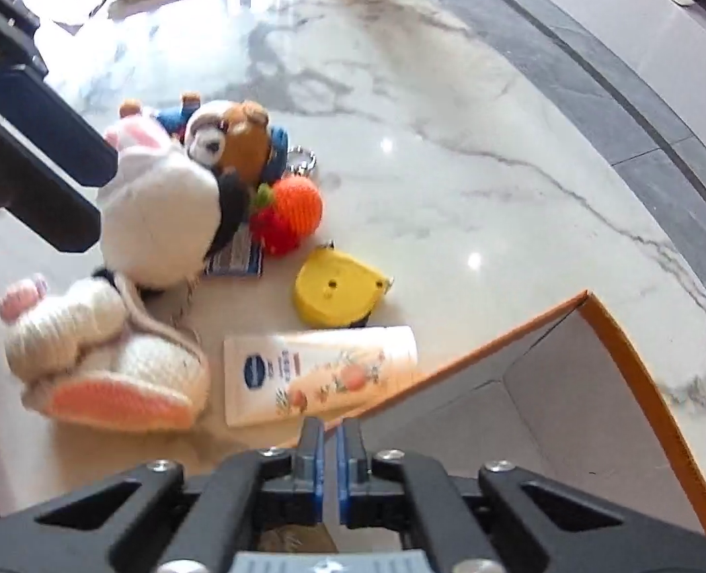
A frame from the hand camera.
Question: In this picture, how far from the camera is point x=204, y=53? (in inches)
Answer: Point x=204, y=53 sits about 18.1 inches away.

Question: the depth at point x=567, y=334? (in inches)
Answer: Its depth is about 9.7 inches.

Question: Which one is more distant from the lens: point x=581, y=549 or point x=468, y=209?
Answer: I think point x=468, y=209.

